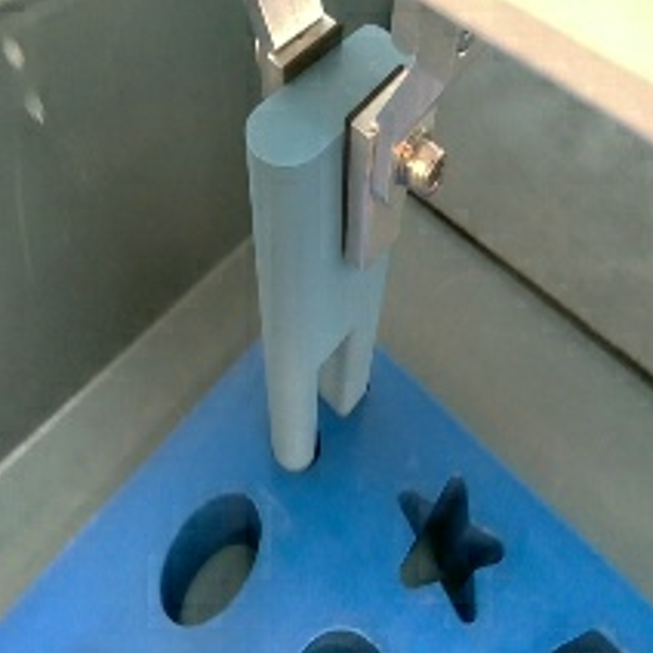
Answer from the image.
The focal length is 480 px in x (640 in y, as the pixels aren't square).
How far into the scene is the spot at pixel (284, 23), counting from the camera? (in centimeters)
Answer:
12.4 cm.
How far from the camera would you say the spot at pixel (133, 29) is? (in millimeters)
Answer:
Around 238 mm.
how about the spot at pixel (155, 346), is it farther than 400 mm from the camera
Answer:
no
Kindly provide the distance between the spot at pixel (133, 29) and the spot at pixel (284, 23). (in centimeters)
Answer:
Around 15.4 cm.
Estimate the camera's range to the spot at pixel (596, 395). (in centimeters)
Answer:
I'd say 30.6 cm.
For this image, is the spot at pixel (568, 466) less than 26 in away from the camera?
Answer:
yes
